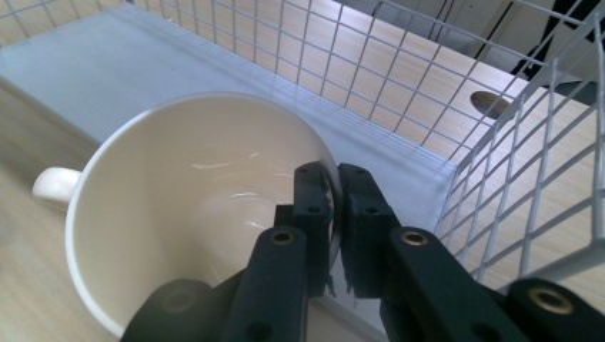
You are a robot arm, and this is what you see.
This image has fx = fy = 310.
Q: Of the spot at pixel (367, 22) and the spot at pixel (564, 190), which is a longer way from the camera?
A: the spot at pixel (367, 22)
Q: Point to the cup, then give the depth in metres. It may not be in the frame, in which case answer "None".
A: (193, 193), 0.163 m
